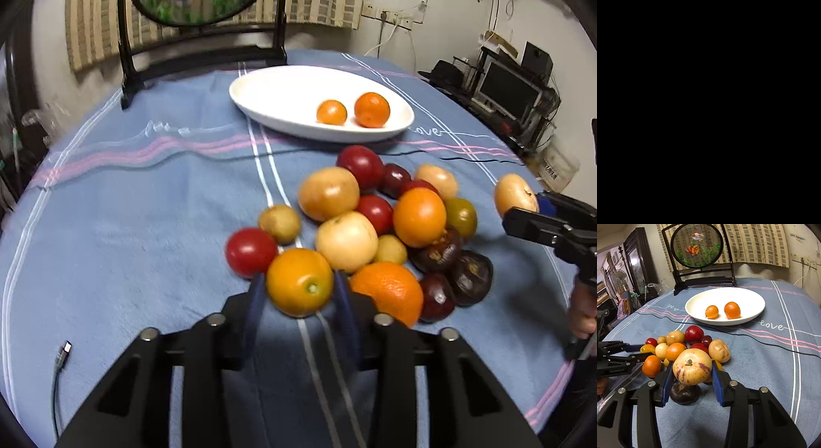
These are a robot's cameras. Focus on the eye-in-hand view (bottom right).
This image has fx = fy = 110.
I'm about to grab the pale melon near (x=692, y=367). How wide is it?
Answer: 0.040 meters.
